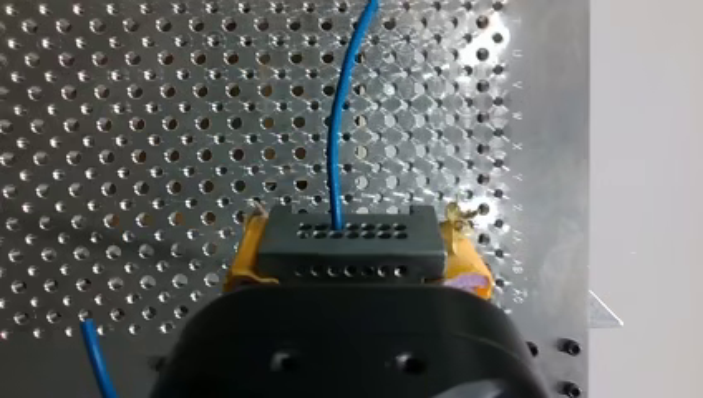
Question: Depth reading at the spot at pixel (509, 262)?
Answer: 33.1 centimeters

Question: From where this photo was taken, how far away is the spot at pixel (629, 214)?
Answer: 33.8 centimeters

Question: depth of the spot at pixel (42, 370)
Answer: 32.0 centimeters

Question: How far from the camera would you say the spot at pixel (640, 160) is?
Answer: 33.5 centimeters

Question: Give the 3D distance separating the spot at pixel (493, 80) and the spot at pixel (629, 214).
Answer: 13.1 centimeters

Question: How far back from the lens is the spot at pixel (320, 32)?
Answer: 31.2 centimeters

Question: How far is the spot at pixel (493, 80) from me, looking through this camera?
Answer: 32.1 centimeters

